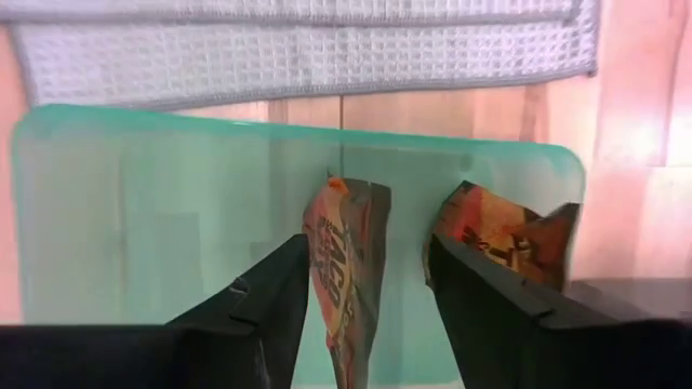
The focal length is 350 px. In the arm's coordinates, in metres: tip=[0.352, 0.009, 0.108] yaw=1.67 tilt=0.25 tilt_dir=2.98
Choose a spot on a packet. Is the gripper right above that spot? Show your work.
Packet: pixel (347, 236)
Going straight down, the gripper lands at: (376, 247)
Offset right in the image ≈ -0.008 m
Offset up in the image ≈ 0.000 m
Image right, in the arm's axes = (cos(yaw), sin(yaw)) = (cos(1.67), sin(1.67)) = (-0.099, 0.995)
Image up, in the arm's axes = (-sin(yaw), cos(yaw)) = (-0.995, -0.099)
Move = offset right × image right + offset up × image up = -0.008 × (-0.099, 0.995) + 0.000 × (-0.995, -0.099) = (0.001, -0.008) m
New position = tip + move = (0.352, 0.009) + (0.001, -0.008) = (0.353, 0.001) m
Distance to move = √(0.001² + (-0.008)²) = 0.008 m
Lined up (within 0.02 m)? 0.008 < 0.02, so yes
